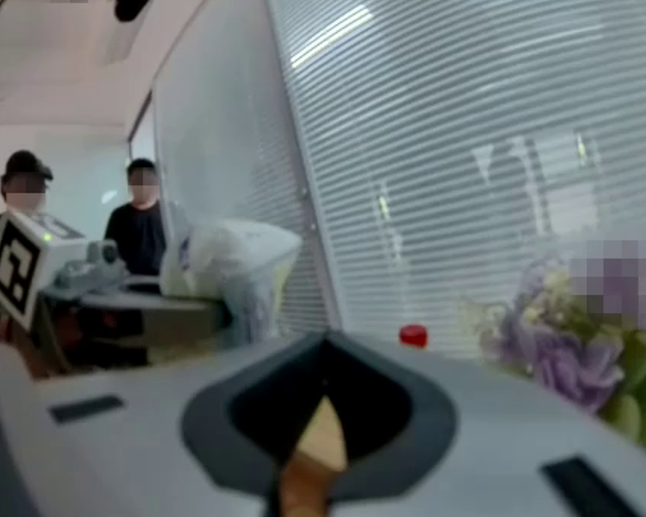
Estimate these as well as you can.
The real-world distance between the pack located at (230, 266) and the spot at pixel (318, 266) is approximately 444 millimeters.
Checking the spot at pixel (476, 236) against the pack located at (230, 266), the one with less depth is the pack located at (230, 266).
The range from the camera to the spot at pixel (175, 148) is 976 millimeters.
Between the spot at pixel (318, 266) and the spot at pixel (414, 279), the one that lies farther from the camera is the spot at pixel (318, 266).
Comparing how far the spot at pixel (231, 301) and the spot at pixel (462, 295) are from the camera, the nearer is the spot at pixel (231, 301).
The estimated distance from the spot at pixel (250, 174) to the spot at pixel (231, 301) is 644 millimeters.
